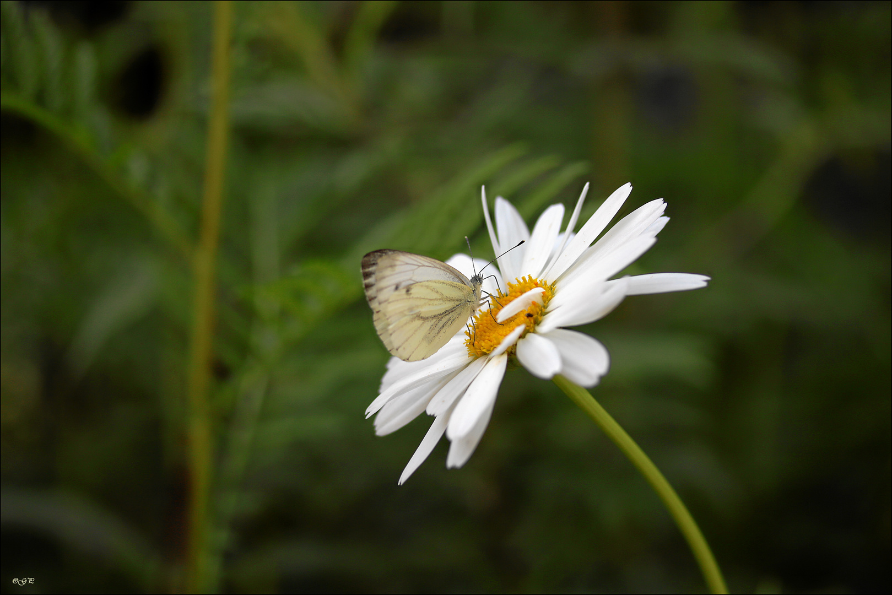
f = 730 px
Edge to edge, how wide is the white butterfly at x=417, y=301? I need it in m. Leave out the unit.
0.021
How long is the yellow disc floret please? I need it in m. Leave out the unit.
0.020
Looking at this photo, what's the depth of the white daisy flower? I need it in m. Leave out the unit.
0.132
